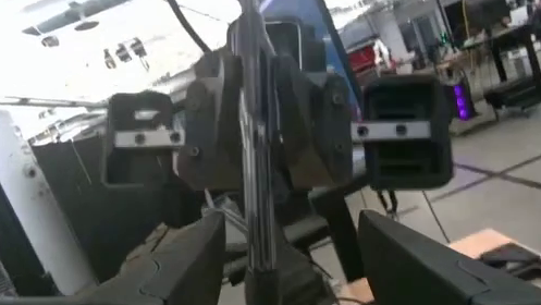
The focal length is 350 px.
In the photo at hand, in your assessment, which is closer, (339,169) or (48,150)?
(339,169)

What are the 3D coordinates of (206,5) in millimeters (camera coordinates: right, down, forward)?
(-741, -1679, 4072)

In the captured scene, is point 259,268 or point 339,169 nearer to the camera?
point 259,268

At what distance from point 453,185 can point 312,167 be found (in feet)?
11.149

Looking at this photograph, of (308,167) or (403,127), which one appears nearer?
(308,167)

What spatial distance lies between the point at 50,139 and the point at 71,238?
1.063m

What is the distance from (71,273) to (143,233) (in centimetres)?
81.7

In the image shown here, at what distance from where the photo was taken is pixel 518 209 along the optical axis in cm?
241.9

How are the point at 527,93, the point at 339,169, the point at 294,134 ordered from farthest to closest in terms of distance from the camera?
the point at 527,93 → the point at 339,169 → the point at 294,134

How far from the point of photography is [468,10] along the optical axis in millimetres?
4481

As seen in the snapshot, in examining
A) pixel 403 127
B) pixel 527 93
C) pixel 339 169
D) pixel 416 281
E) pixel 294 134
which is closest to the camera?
pixel 416 281

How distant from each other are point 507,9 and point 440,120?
5334mm

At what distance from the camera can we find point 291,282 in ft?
1.715

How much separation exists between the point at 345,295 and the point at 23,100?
12.744 feet

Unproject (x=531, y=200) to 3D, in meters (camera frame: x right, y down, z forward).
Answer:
(1.787, 0.333, 2.458)

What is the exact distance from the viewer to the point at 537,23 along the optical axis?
4305 mm

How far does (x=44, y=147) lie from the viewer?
11.484 feet

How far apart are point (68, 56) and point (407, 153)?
4.298 meters

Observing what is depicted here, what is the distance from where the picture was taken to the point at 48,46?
3545 millimetres

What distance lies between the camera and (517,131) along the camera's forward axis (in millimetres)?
3818

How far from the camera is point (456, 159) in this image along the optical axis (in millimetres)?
3692

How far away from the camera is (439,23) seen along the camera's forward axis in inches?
184.03

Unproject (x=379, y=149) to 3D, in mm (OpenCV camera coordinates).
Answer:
(56, -1, 185)
